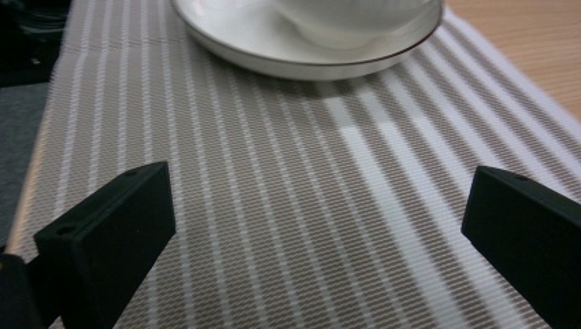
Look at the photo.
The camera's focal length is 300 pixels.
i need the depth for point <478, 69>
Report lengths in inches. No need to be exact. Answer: Around 8 inches.
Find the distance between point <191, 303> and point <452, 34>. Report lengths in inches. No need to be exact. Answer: Around 10 inches.
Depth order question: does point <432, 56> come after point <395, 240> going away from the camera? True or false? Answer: True.
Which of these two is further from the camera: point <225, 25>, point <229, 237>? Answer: Point <225, 25>.
